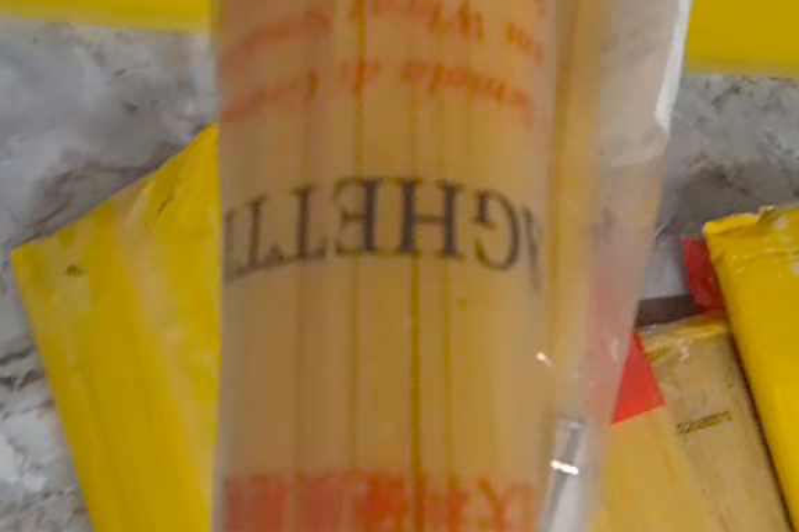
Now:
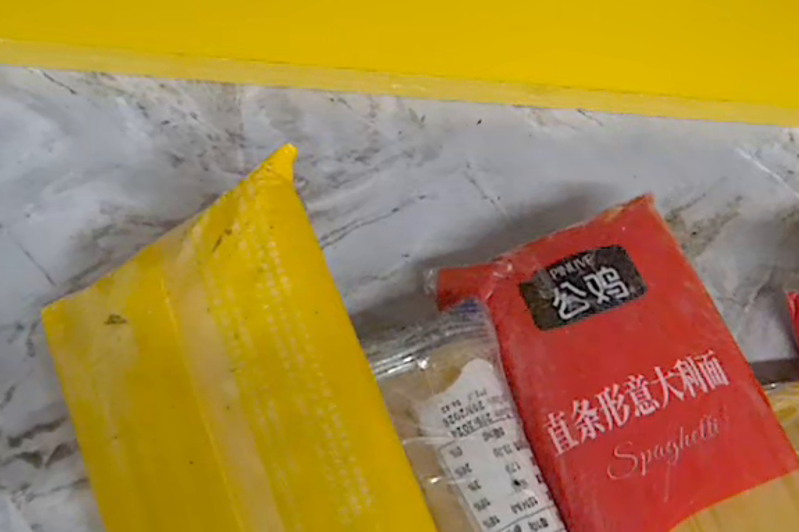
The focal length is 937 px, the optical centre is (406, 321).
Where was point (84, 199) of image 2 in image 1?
[46, 146]
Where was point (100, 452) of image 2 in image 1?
[63, 380]
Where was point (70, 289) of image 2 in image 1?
[35, 233]
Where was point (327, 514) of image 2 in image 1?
hidden
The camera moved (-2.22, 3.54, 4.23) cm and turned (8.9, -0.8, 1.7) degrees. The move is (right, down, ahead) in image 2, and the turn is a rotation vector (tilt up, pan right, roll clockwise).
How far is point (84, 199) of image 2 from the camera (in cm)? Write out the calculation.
In image 1: (46, 146)
Lens distortion: small, but non-square pixels can throw off triangulation
Depth ≈ 30.8 cm
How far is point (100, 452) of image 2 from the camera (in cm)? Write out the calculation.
In image 1: (63, 380)
Lens distortion: small, but non-square pixels can throw off triangulation
Depth ≈ 26.3 cm
